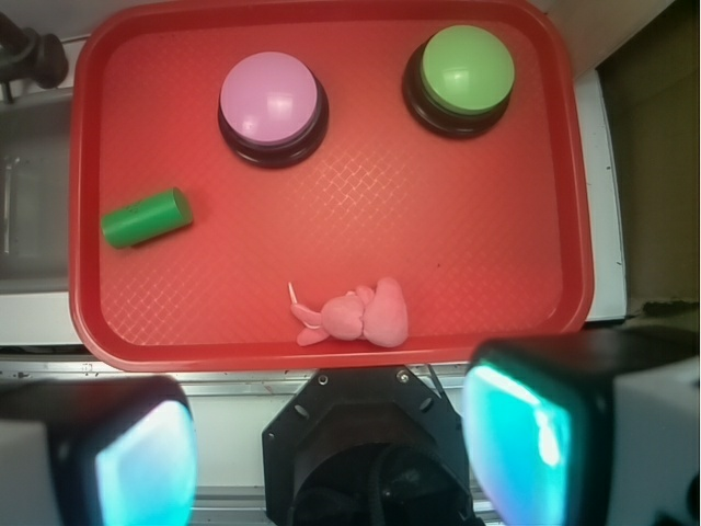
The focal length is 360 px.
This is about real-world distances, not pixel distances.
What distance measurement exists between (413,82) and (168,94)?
0.642 feet

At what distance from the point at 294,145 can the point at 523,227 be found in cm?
19.2

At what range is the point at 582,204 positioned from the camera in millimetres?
274

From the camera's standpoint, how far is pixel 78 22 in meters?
0.273

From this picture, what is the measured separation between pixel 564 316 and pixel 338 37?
29.0cm

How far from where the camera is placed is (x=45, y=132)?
0.277m

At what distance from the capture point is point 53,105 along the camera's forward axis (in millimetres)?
277

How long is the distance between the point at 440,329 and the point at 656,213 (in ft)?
0.639

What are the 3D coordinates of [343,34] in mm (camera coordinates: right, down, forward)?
(9, -195, 292)

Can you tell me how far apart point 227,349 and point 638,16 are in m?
0.362

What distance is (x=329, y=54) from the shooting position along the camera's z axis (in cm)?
29.0

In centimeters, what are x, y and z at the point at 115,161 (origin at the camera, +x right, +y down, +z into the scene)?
(-17.3, -8.5, 27.9)

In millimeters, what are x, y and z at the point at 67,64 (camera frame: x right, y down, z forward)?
(-219, -168, 273)

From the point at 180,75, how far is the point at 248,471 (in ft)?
1.059

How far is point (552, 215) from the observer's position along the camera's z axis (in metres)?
0.287

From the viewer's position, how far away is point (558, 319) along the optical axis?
277 mm

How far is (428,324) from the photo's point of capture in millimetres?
280

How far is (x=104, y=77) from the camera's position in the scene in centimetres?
28.2
